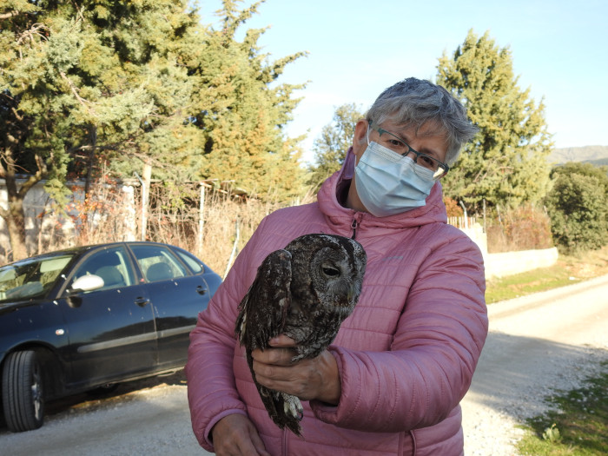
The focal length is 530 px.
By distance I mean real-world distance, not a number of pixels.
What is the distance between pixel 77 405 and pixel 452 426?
6.66 m

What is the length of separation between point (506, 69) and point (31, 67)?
3403 centimetres

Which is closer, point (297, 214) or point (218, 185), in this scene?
point (297, 214)

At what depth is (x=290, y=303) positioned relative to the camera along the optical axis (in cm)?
169

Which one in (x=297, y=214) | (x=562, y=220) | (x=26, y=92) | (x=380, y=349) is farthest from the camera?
(x=562, y=220)

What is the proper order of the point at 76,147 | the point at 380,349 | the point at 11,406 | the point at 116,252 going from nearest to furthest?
the point at 380,349, the point at 11,406, the point at 116,252, the point at 76,147

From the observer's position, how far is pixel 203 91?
23641 mm

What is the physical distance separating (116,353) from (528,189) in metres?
36.1

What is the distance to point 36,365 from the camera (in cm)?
621

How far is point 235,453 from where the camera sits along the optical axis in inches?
76.5

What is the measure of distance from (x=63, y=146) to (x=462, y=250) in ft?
42.4

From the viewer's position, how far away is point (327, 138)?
40.8m

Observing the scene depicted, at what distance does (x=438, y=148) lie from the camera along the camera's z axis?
2.37 meters

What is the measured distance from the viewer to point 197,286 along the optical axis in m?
7.95

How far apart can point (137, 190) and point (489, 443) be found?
600 inches

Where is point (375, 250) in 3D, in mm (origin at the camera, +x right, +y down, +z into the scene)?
(287, 90, 2129)

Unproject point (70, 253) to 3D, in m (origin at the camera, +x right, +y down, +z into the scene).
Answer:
(-3.20, 0.35, 7.30)

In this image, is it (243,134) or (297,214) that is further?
(243,134)

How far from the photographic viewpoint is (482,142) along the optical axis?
3772 centimetres

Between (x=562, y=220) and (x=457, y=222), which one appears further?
(x=562, y=220)

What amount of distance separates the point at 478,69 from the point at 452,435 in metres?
38.5

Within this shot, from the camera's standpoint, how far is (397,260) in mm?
2045

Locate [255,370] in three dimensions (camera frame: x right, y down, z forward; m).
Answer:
(-0.15, 0.44, 1.63)
